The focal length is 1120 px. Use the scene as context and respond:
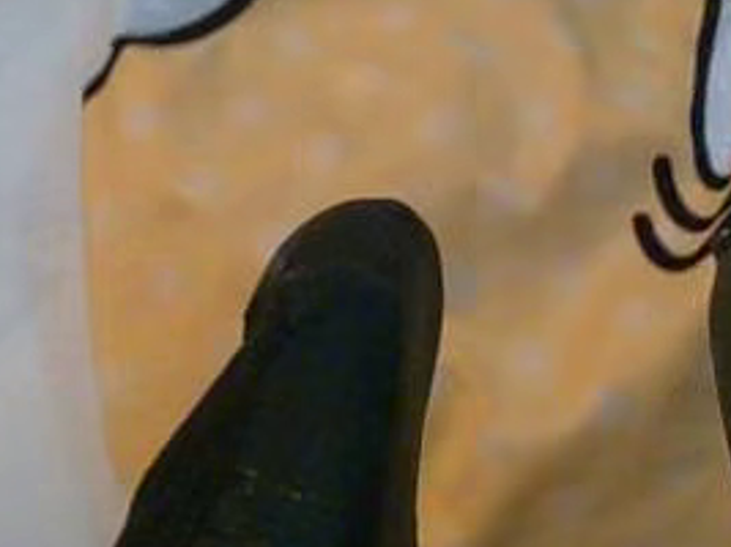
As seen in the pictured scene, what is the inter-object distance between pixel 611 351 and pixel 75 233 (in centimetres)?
17.3

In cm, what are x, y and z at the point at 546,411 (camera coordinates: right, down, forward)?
(4.7, 3.6, 29.1)

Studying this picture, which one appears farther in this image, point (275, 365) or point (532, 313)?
point (532, 313)

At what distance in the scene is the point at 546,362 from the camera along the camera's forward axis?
11.54 inches

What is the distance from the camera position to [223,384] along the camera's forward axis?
0.078 metres

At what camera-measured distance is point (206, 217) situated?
30.1 centimetres

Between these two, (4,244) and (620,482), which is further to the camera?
(4,244)

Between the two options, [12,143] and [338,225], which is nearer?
[338,225]

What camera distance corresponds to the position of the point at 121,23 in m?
0.329

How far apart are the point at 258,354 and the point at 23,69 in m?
0.365

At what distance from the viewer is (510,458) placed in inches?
11.50

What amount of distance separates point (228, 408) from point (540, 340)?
22.8 centimetres

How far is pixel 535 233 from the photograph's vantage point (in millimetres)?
300

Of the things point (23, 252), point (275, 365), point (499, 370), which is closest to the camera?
point (275, 365)

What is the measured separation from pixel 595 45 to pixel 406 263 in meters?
0.253

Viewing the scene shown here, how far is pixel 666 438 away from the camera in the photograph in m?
0.294

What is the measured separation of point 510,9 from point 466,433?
0.128m

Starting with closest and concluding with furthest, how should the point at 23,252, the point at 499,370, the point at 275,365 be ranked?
1. the point at 275,365
2. the point at 499,370
3. the point at 23,252

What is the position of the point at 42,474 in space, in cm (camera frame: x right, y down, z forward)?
(-8.8, 5.5, 32.1)

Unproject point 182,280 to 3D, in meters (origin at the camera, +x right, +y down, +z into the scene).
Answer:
(-0.048, 0.002, 0.299)

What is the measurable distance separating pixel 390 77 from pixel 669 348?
10.8 cm

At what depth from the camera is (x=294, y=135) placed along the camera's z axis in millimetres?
307

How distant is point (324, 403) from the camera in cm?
7.1
